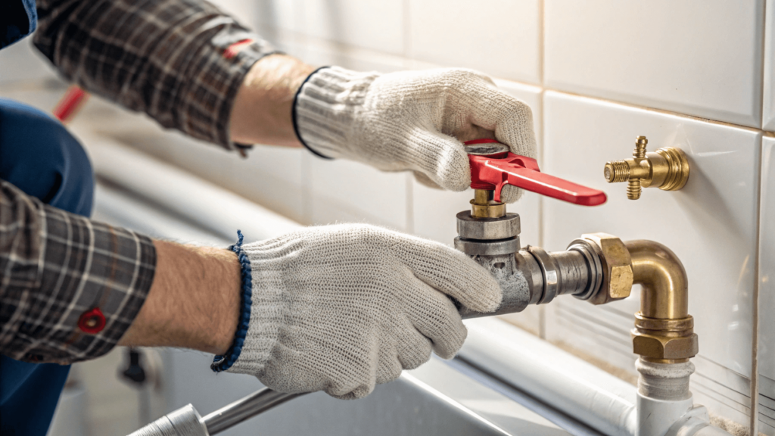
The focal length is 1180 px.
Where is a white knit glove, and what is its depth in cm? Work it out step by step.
Pixel: (356, 308)
Edge pixels: (249, 327), (495, 282)
Apparent size = √((495 - 249)² + (327 - 282)²) = 250 px
Actual size ≈ 16.2 cm
Depth = focal length · actual size / apparent size = 1180 · 16.2 / 250 = 76.5 cm
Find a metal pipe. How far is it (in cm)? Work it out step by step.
Pixel: (245, 409)
Edge pixels: (204, 426), (303, 393)
Apparent size = √((303 - 204)² + (426 - 393)²) = 104 px
Actual size ≈ 8.0 cm
Depth = focal length · actual size / apparent size = 1180 · 8.0 / 104 = 90.8 cm
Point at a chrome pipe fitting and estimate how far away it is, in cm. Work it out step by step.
Pixel: (529, 263)
Edge pixels: (455, 241), (602, 285)
Apparent size = √((602 - 455)² + (285 - 241)²) = 153 px
Actual size ≈ 10.2 cm
Depth = focal length · actual size / apparent size = 1180 · 10.2 / 153 = 78.7 cm
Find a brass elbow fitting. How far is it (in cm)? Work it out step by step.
Pixel: (662, 306)
Edge pixels: (649, 241), (671, 362)
Apparent size = √((671 - 649)² + (362 - 241)²) = 123 px
Actual size ≈ 8.4 cm
Depth = focal length · actual size / apparent size = 1180 · 8.4 / 123 = 80.6 cm
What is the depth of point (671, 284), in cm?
80.9
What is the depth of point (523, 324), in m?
1.031
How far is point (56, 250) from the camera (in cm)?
70.8
